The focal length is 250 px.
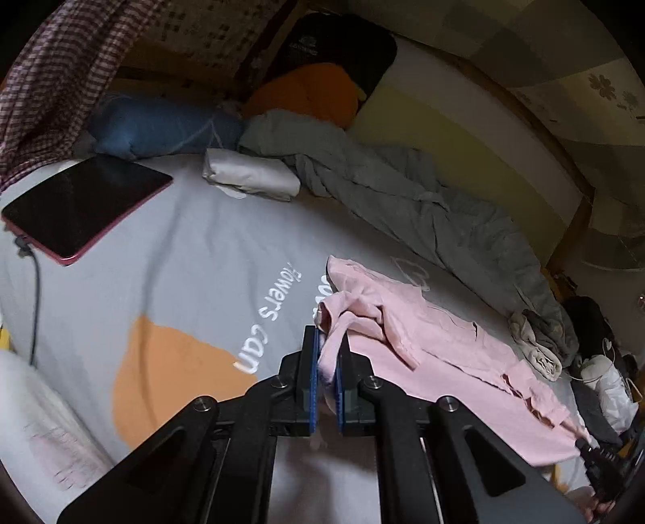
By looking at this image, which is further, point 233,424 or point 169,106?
point 169,106

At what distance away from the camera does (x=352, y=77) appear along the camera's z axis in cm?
87.5

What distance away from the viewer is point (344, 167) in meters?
0.72

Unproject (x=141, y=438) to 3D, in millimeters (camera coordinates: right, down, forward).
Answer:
(-98, 92, 84)

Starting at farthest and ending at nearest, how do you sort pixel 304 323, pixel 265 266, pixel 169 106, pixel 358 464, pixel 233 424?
pixel 169 106 > pixel 265 266 > pixel 304 323 > pixel 358 464 > pixel 233 424

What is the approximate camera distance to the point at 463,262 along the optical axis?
0.64 meters

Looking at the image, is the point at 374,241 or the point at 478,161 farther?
the point at 478,161

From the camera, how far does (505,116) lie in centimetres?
82.4

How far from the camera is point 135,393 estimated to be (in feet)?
0.34

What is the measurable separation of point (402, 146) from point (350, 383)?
1.14 m

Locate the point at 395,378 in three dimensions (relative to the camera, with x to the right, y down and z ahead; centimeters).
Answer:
(4.5, 6.7, 13.6)

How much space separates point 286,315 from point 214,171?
0.979 feet

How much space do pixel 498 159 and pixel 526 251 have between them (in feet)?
1.67

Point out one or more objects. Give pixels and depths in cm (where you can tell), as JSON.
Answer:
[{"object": "folded white cloth", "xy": [250, 177], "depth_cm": 41.1}, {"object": "dark tablet", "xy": [80, 205]}, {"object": "grey bedsheet", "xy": [193, 250], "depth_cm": 23.1}, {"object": "crumpled grey blanket", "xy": [403, 193], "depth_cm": 73.3}, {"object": "pink shirt", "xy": [451, 362]}]

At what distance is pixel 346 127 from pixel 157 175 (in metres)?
0.95

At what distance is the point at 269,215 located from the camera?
0.39 metres

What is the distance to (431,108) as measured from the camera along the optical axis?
917mm

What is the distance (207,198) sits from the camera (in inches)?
13.08
